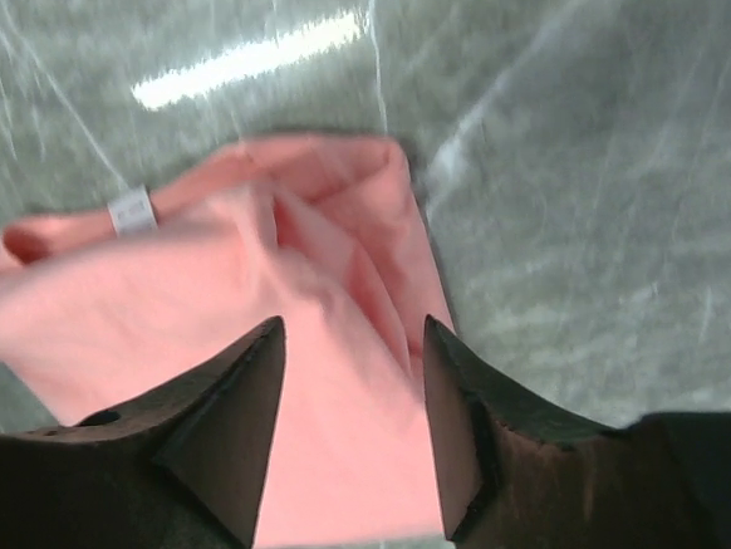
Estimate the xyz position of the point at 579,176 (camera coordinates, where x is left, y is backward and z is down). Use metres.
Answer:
(-0.085, -0.195, -0.039)

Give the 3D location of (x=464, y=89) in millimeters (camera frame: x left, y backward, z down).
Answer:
(-38, -187, -70)

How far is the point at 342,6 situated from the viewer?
18.0cm

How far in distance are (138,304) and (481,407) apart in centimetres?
17.6

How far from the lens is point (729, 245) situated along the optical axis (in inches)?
7.76

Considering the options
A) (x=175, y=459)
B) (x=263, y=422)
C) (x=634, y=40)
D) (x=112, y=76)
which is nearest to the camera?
(x=175, y=459)

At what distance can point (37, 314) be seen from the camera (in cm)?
23.5

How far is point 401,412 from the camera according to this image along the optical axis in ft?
0.727

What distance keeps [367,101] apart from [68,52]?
13.1 centimetres

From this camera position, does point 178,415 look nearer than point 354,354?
Yes

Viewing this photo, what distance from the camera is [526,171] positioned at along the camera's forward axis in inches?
7.78

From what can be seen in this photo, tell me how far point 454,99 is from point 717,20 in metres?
0.090

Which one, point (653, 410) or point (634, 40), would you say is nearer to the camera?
point (634, 40)

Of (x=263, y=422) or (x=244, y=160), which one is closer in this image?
(x=263, y=422)

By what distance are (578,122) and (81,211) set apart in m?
0.236

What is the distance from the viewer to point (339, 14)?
181 millimetres

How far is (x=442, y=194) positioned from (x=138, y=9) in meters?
0.143

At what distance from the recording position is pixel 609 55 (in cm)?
17.2

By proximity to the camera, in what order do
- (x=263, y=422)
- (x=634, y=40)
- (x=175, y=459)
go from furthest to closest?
1. (x=634, y=40)
2. (x=263, y=422)
3. (x=175, y=459)

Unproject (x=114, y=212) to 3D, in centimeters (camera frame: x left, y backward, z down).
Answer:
(12.4, -24.3, -3.0)

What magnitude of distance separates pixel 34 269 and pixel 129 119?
85 millimetres

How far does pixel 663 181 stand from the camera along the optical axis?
190 millimetres

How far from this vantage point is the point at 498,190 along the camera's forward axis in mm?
204
